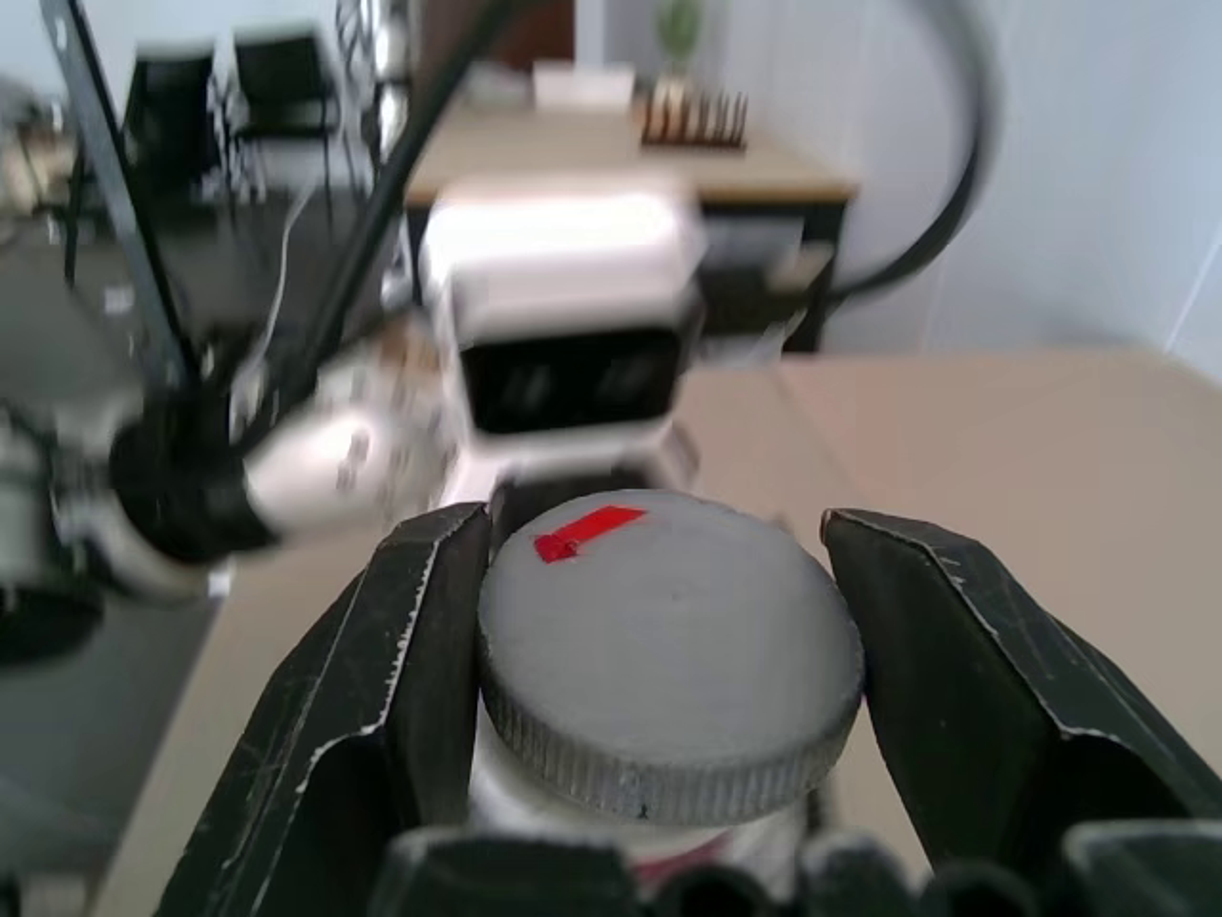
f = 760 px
Confirm or deny: the lid is wider than 30mm.
[a] No
[b] Yes
[b] Yes
